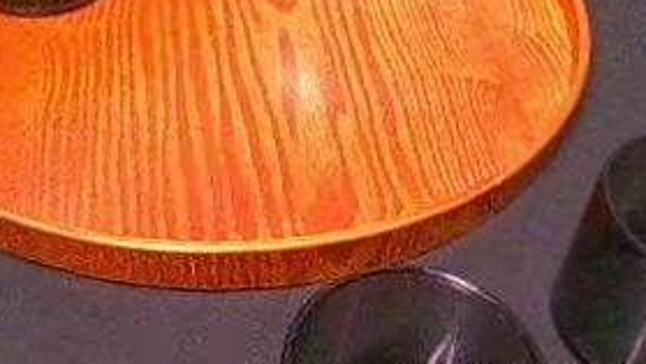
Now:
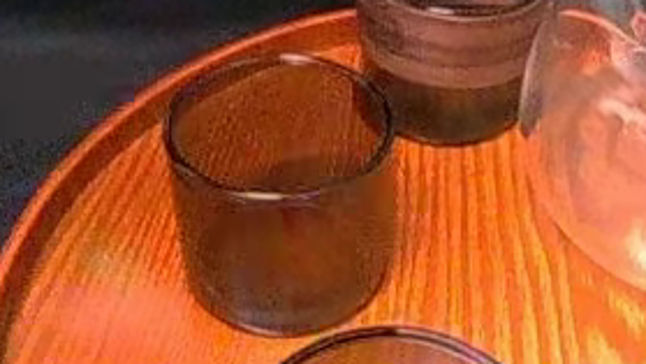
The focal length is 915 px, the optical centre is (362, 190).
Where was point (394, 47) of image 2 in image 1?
out of view
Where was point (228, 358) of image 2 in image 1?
[7, 31]
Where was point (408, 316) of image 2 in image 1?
[133, 4]
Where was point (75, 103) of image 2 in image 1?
out of view
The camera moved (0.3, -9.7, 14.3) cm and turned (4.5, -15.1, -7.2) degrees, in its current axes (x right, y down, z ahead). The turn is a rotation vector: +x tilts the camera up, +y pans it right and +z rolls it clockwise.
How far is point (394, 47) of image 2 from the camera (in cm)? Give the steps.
In image 1: out of view, so can't triangulate
Depth ≈ 32.3 cm
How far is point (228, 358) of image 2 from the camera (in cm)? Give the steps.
In image 1: (7, 31)
Lens distortion: small
Corrected for the turn = (7, 31) rotated by (-4.5, 15.1, 7.2) degrees = (282, 86)
Parallax in y = 86 − 358 = -272 px
Pixels from centre = 86 − 190 = -104 px
Depth = (focal length × move down − pixels from centre × move ahead) / parallax = (915 × (-9.7) − (-104) × 14.3) / (-272) = (-8875.5 − (-1487.2)) / (-272) = -7388.3 / (-272) = 27.2 cm
